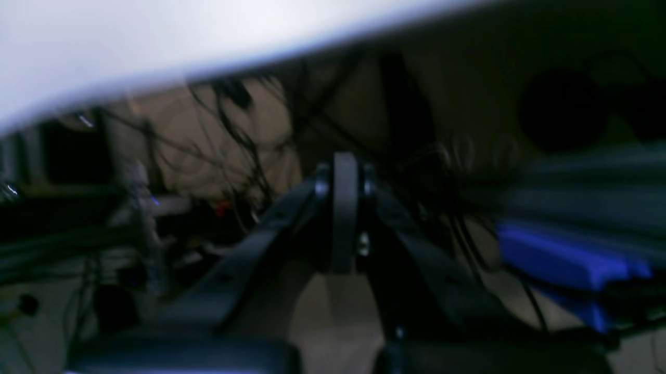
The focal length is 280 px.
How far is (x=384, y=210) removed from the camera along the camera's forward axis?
9.4 centimetres

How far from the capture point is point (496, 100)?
562 mm

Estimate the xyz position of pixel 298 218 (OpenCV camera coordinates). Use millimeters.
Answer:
(-12, 9, 85)

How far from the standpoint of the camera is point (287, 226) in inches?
3.16

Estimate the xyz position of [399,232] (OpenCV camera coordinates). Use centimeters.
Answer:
(1.8, 1.2, 8.2)

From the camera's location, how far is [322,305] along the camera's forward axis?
0.788 meters

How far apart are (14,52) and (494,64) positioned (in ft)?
2.146

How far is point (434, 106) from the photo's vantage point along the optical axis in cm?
57.7

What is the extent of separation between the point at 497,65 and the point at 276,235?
2.084 feet

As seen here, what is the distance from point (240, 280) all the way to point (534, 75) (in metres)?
0.679

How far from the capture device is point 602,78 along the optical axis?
0.535 meters

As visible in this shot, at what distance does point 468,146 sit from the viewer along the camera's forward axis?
0.576 meters

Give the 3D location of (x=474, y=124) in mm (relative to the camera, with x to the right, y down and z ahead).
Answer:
(275, -133, 572)

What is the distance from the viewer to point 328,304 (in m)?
0.786

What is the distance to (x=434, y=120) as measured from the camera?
579 millimetres
